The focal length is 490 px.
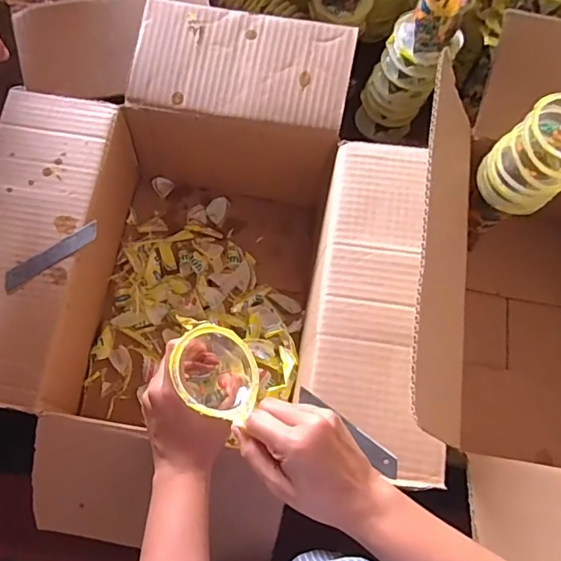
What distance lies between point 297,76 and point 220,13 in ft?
0.359

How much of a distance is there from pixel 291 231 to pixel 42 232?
29.2 centimetres

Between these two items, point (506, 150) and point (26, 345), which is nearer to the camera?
point (26, 345)

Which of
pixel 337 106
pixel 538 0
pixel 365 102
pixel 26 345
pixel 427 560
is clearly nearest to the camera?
pixel 427 560

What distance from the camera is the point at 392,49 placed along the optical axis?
621mm

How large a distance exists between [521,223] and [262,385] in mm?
417

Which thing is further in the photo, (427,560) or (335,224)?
(335,224)

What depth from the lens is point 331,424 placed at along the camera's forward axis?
0.340 meters

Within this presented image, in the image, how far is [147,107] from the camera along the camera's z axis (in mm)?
529

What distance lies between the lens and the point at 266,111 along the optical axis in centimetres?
53.7

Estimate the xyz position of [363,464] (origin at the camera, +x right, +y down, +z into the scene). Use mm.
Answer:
(55, 130, 346)

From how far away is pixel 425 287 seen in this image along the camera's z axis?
0.396 metres

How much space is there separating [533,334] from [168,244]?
445 mm

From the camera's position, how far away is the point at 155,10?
0.547m

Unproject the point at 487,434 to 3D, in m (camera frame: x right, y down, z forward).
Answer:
(0.232, 0.182, 0.596)

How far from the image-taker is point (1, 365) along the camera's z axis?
40.8cm

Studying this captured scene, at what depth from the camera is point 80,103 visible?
52.2 cm

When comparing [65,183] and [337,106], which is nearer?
[65,183]

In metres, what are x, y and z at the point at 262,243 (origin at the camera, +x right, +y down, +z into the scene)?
(-0.028, -0.042, 0.624)

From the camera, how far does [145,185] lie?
627 mm

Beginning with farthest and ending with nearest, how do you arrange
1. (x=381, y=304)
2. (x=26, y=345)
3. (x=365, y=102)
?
(x=365, y=102) > (x=381, y=304) > (x=26, y=345)

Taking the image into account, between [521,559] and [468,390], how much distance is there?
0.808 feet

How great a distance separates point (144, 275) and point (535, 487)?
0.443 metres
